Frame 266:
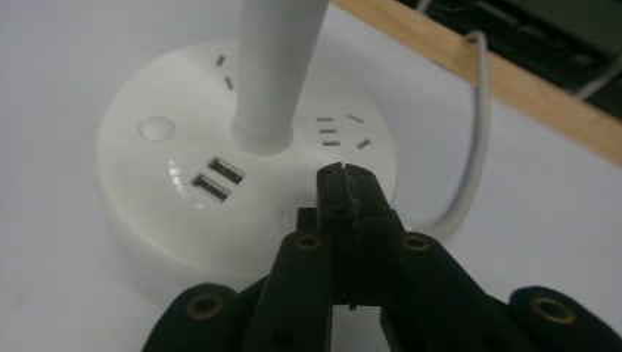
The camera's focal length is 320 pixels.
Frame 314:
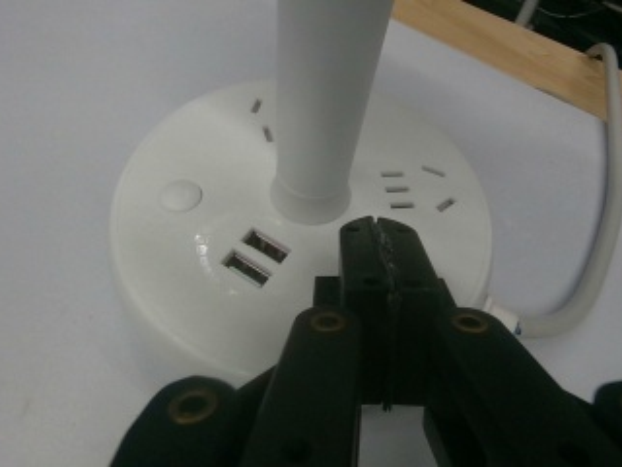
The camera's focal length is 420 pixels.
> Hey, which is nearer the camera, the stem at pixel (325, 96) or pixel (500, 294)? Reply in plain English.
The stem at pixel (325, 96) is closest.
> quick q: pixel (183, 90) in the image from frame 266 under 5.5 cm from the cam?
no
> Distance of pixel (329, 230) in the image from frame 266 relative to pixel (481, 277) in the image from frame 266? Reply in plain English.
I'd say 11.2 cm.
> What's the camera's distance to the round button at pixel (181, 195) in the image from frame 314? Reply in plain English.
Approximately 12.6 cm.
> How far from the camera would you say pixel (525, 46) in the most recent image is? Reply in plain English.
It's about 28.5 cm away.
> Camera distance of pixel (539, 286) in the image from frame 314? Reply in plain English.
Depth: 15.4 cm.
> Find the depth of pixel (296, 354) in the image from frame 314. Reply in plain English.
Approximately 6.4 cm.
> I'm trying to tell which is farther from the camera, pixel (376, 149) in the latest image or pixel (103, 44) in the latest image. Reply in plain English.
Pixel (103, 44) in the latest image is the farther one.
